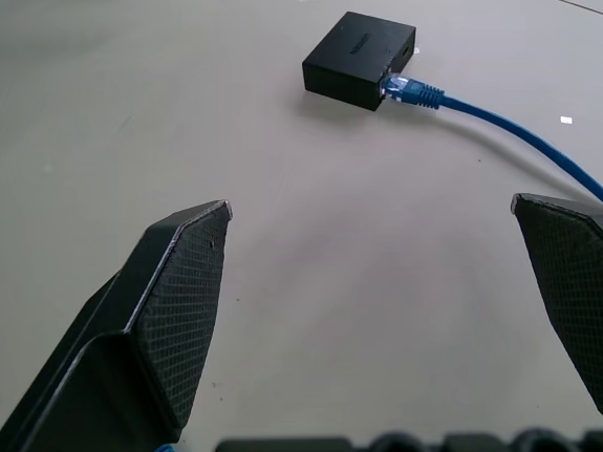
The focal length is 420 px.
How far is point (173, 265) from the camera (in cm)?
6.8
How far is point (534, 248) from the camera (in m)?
0.10
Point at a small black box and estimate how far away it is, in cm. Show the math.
Pixel: (364, 48)
Endpoints: (318, 45), (400, 71)
Size in the image = √((400 − 318)² + (71 − 45)²) = 86 px
Actual size ≈ 4.8 cm
Distance from the camera = focal length × actual size / size in the image = 420 × 4.8 / 86 = 23.4 cm
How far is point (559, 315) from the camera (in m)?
0.08
